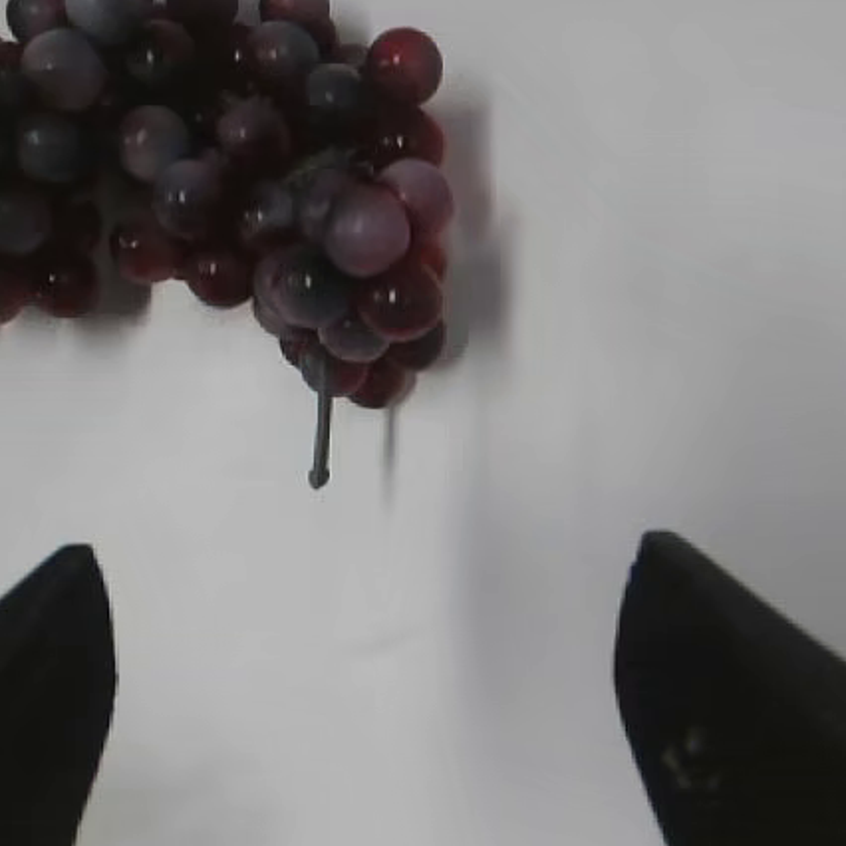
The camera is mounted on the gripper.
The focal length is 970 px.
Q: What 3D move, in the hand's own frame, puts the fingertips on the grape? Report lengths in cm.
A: The grape is 4.9 cm to the left, 3.2 cm up and 13.5 cm forward.
